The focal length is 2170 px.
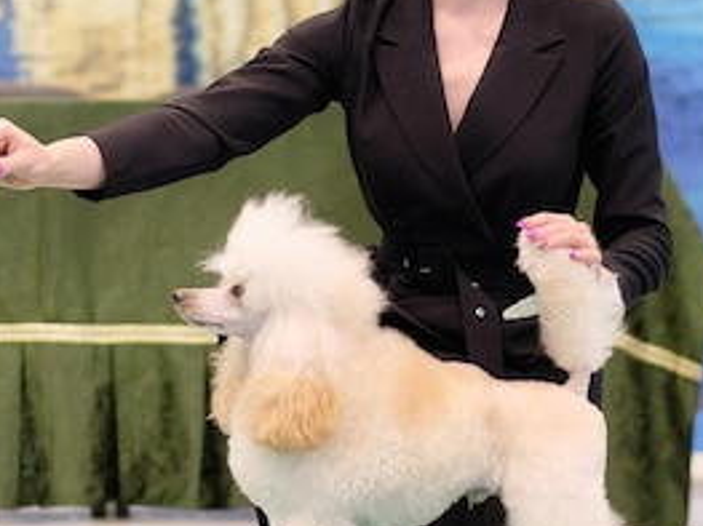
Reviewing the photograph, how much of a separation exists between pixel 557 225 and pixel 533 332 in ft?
1.22

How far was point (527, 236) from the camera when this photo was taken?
2.73 metres

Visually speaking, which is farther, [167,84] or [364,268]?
[167,84]

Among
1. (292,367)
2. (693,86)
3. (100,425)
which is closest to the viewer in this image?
(292,367)

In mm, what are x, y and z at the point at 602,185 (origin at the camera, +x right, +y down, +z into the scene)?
(365, -113, 3144)

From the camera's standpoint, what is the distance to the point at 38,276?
424 centimetres

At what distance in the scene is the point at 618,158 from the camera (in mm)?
3102

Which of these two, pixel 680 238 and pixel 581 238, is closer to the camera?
pixel 581 238

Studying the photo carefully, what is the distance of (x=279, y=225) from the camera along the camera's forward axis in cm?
277

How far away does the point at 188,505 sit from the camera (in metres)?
4.23

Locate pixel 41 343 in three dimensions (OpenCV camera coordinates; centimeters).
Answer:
(-60, 16, 423)

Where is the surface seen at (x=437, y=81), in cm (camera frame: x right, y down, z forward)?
(12, -26, 304)

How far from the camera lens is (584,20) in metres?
3.10

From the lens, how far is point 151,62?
6.58 m

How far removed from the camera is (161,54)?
6.59 m

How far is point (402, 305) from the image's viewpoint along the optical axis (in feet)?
10.2

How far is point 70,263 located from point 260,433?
162 centimetres

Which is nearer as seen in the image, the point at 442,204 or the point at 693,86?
the point at 442,204

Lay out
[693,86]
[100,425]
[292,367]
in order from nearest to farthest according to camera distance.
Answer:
[292,367] → [100,425] → [693,86]

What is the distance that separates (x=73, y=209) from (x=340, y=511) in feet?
5.23

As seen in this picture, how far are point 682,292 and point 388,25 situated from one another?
1352mm

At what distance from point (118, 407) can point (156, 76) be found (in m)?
2.50

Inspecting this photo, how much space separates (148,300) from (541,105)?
1.39 m
